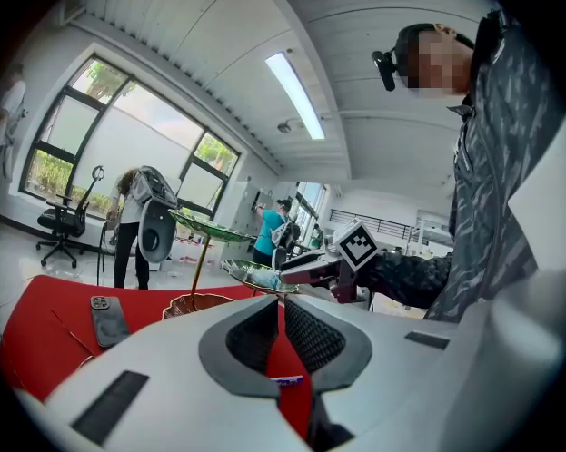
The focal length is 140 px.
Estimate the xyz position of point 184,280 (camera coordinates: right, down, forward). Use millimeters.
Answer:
(-1458, 821, 1717)

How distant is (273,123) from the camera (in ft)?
7.05

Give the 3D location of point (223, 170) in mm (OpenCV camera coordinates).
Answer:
(-1300, -1236, 2781)

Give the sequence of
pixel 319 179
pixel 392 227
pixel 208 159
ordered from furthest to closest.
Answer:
pixel 392 227
pixel 319 179
pixel 208 159

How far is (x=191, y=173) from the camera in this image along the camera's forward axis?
2.25m

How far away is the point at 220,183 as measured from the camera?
2.81m

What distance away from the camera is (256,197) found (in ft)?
9.03

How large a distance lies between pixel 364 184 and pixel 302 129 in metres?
1.65

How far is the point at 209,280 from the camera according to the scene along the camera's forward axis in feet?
6.77

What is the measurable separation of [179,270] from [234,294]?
2.02 metres

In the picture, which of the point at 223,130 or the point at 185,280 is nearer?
the point at 185,280

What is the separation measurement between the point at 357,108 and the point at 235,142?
7.576ft

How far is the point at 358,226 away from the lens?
22.2 centimetres

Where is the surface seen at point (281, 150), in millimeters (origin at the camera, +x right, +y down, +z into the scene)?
(-39, -1735, 2915)

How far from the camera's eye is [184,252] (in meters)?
2.00

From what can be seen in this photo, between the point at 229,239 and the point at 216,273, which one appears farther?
the point at 216,273

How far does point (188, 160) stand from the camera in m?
2.10

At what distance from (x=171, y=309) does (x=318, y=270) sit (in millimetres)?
346

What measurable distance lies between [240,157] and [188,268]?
253.6 centimetres

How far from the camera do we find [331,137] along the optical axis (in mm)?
2060

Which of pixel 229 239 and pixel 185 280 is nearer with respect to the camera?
pixel 229 239

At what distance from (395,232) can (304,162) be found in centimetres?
429.9

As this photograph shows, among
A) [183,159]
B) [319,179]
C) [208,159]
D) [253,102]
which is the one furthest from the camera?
[319,179]
